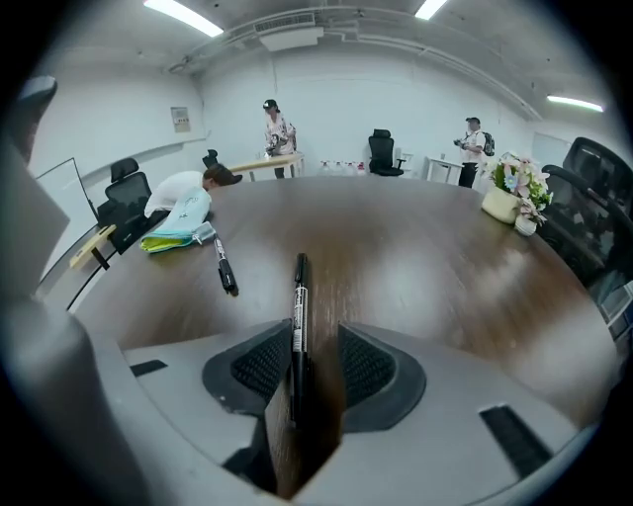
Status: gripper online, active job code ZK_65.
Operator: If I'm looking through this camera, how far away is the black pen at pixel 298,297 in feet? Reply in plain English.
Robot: The black pen at pixel 298,297 has a depth from the camera of 0.4 feet.
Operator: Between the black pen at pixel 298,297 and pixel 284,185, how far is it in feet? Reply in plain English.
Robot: distance from pixel 284,185 to the black pen at pixel 298,297 is roughly 1.3 feet
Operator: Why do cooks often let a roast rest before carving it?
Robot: Resting helps the meat hold on to its juices when it is cut.
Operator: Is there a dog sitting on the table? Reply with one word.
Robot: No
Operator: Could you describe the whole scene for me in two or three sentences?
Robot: A gripper holds a black marker over a brown table in a white-walled room, with another marker, some folded cloth and a pot of flowers also on the table. One person is bent down beside the table, and two others stand farther back. Black office chairs are placed around the room.
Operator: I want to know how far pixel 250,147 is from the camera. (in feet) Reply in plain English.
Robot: Measured from the camera, pixel 250,147 is 9.1 feet away.
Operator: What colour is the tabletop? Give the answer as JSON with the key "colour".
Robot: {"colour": "brown"}
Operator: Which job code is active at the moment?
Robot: Job code ZK_65
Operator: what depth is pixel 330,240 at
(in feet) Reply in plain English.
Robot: From where the picture was taken, pixel 330,240 is about 0.6 feet away.
